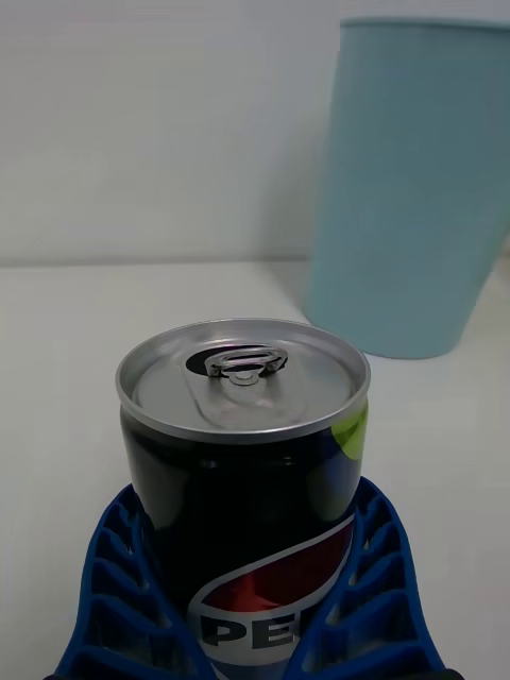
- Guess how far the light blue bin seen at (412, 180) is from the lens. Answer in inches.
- roughly 11 in
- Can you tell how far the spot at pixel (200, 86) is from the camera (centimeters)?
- roughly 38 cm
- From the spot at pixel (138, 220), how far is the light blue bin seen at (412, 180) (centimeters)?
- roughly 28 cm
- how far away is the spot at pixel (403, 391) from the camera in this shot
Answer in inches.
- roughly 12 in
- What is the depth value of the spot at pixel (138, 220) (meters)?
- roughly 0.44 m
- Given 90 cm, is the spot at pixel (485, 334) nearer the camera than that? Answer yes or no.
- yes
